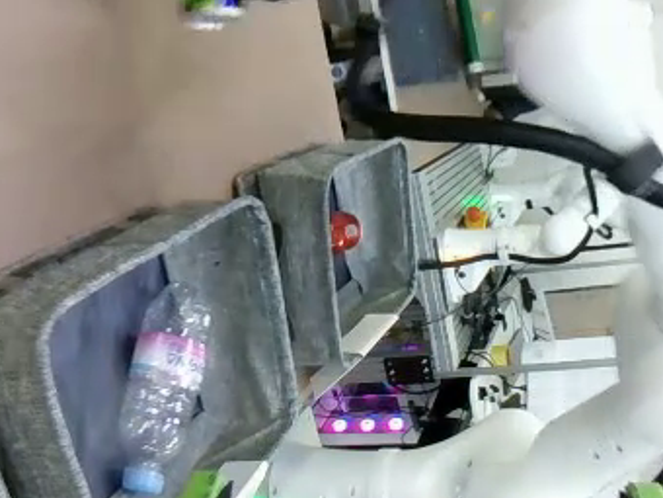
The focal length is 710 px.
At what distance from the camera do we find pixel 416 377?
214.3cm

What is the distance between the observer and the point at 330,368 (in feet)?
2.815

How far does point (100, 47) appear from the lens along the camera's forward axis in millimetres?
572

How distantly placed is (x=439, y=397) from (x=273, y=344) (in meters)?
1.866

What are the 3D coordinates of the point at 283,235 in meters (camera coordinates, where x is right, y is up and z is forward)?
(-0.050, 0.015, 0.742)

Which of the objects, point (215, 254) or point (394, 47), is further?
point (394, 47)

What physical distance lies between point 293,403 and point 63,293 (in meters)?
0.311

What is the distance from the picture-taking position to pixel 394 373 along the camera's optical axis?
2185 mm

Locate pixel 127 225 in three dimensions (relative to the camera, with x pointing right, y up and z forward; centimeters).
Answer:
(-16.8, 2.1, 56.9)

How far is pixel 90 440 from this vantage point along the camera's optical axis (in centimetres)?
50.8

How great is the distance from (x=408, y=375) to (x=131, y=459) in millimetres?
1683

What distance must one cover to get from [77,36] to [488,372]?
1649mm

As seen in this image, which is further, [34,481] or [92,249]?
[92,249]

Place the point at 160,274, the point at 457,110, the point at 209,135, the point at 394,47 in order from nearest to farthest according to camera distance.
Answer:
the point at 160,274, the point at 209,135, the point at 394,47, the point at 457,110

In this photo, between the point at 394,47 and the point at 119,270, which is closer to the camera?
the point at 119,270

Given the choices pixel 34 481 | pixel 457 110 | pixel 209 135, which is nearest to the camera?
pixel 34 481

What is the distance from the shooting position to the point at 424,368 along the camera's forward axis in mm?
2146

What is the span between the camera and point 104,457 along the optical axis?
0.519 meters

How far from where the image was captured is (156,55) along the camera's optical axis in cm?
64.2

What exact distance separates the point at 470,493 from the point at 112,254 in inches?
24.06

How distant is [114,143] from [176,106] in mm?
105

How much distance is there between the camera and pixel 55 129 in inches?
20.43

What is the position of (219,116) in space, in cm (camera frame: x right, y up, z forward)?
(-11.9, 14.1, 73.7)
